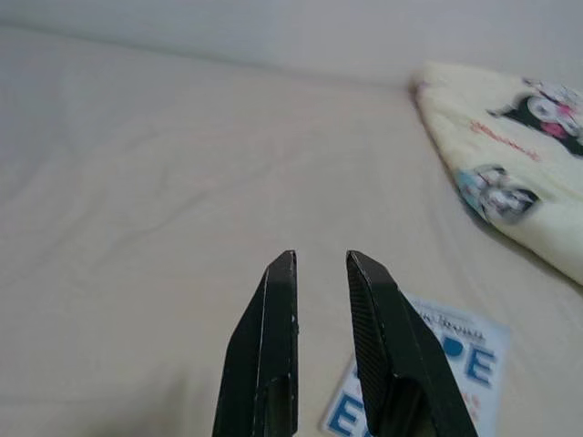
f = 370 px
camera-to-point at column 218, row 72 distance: 83.6 cm.
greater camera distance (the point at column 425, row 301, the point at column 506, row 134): The point at column 506, row 134.
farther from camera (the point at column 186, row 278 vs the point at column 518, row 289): The point at column 518, row 289.
